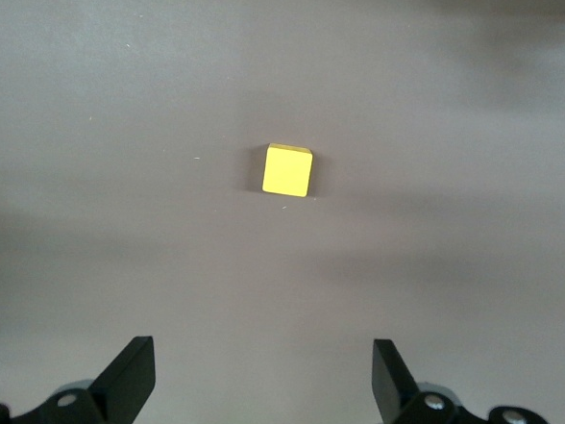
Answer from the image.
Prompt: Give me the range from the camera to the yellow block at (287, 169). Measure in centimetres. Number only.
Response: 40.8

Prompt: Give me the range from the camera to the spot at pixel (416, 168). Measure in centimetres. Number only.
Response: 45.4

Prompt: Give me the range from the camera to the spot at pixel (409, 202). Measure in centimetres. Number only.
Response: 46.5

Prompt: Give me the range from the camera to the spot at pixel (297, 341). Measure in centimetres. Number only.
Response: 52.1

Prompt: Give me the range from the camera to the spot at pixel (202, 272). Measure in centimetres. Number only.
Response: 49.3

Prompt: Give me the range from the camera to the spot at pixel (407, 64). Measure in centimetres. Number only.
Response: 42.1

